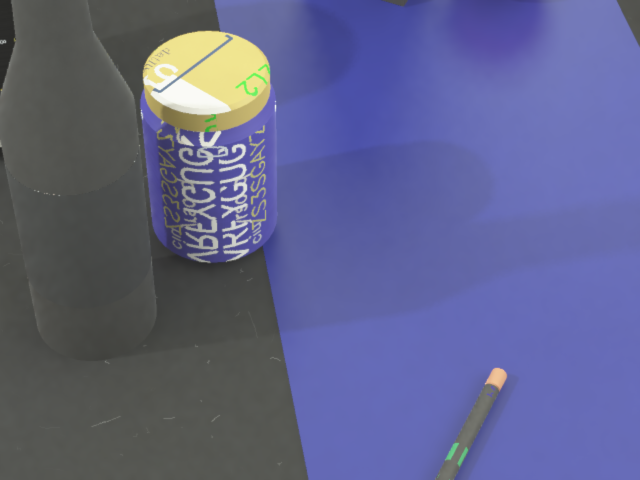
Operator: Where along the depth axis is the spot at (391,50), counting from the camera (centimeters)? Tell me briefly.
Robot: Roughly 88.5 cm from the viewpoint.
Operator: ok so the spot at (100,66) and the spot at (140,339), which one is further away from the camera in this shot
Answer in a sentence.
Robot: The spot at (140,339) is farther.
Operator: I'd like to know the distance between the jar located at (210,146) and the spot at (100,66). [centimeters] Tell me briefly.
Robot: About 9.6 cm, straight-line.
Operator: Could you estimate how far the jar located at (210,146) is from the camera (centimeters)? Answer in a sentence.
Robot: The depth is 69.9 cm.
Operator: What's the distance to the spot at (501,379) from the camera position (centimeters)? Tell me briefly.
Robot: Estimated at 70.8 cm.
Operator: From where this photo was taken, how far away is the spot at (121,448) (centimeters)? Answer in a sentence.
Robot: I'd say 68.7 cm.
